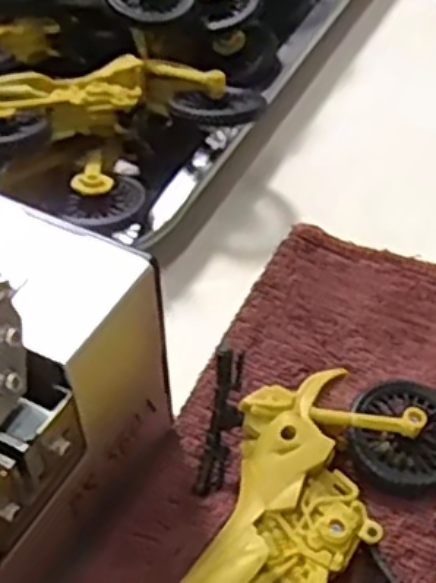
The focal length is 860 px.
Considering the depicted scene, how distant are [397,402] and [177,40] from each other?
7.43 inches

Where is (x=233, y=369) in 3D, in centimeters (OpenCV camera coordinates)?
(0.5, 2.3, 25.2)

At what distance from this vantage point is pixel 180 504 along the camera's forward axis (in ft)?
0.84

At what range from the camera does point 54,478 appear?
0.689 feet

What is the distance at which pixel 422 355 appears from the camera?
0.29m

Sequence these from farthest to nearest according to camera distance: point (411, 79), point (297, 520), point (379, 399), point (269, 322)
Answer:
point (411, 79), point (269, 322), point (379, 399), point (297, 520)

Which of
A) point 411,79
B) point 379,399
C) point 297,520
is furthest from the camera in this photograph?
point 411,79

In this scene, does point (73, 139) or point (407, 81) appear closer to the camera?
point (73, 139)

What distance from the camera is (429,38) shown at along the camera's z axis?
0.44m

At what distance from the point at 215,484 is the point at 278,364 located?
0.05 m

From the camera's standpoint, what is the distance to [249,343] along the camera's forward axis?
0.30m

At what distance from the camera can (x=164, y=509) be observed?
0.26 m

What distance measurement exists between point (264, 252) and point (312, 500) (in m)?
0.12

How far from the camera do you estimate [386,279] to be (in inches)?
12.59

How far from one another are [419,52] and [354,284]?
17.0cm

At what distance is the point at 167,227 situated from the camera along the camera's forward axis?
1.044ft

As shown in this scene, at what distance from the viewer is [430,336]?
0.30 meters

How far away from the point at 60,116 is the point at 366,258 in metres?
0.12

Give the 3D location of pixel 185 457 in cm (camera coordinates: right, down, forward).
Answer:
(-1.0, 5.3, 26.9)

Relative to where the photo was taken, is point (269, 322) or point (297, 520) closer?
point (297, 520)

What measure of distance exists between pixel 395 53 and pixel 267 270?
0.542 ft

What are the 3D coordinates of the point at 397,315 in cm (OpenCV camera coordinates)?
(6.5, 0.9, 30.8)
